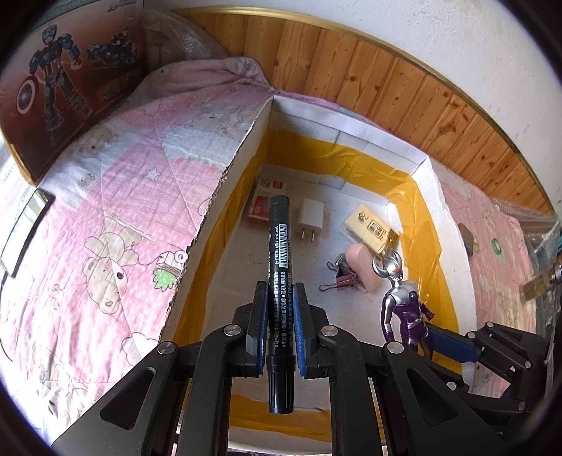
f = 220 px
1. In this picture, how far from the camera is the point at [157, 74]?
The camera is 374mm from the point at [157, 74].
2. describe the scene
An open white box with a yellow-brown band inside sits on a pink patterned cloth, with a few small items in it. A long black stick-like object shows in front of it, and black gripper parts reach in from the bottom. Behind it there's a wood-panelled surface, with a dark printed box or bag at the upper left.
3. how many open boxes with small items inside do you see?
There's one open box with small items inside.
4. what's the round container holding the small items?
It's rectangular, not round.
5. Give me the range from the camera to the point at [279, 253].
About 128mm.
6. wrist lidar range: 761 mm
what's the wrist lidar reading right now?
761 mm
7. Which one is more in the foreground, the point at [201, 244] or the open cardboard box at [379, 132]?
The point at [201, 244] is nearer the lens.
